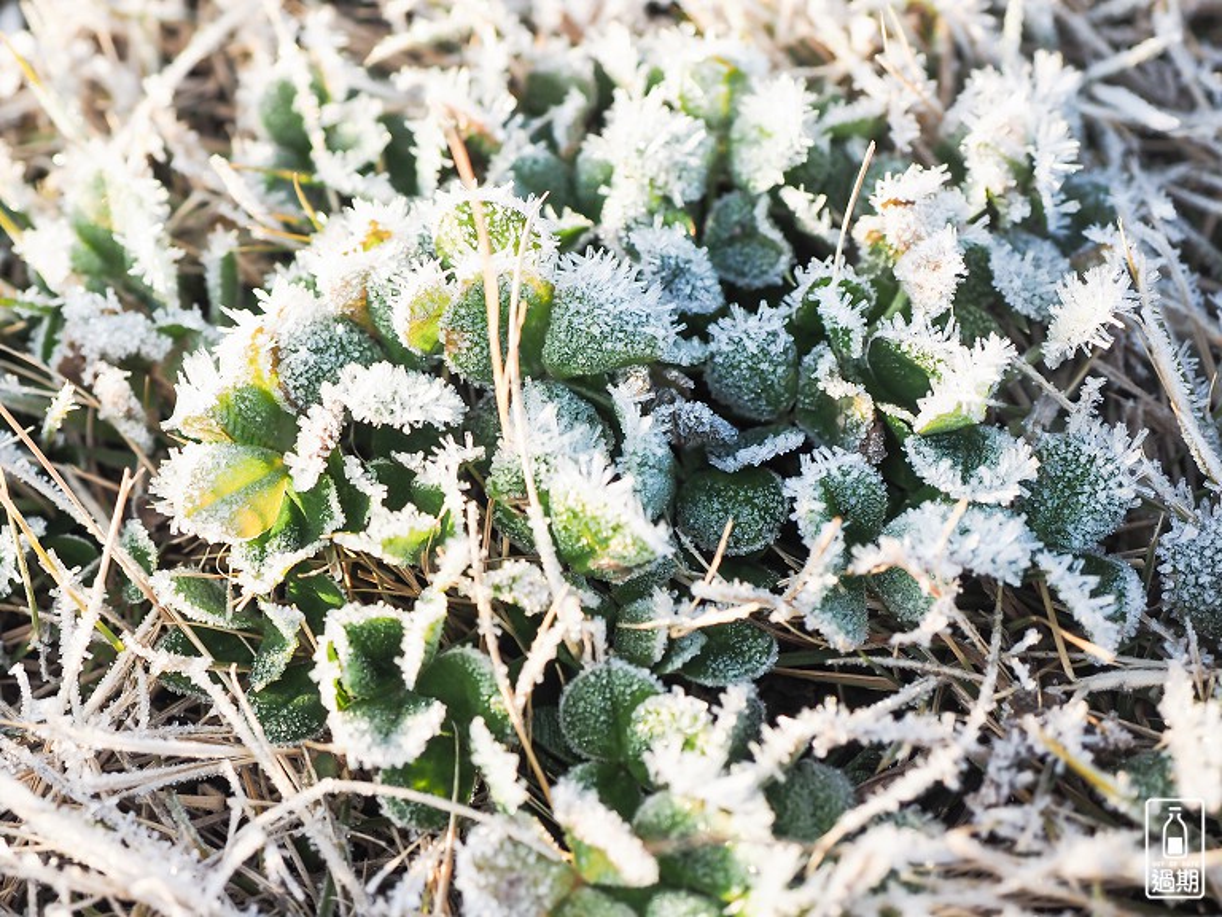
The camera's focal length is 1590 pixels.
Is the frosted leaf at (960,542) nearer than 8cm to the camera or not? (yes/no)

no

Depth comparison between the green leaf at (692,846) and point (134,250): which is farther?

point (134,250)

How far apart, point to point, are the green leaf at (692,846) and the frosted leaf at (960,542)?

5.0cm

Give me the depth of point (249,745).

19.7cm

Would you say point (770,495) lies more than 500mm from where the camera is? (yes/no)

no

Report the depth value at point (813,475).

19.9cm

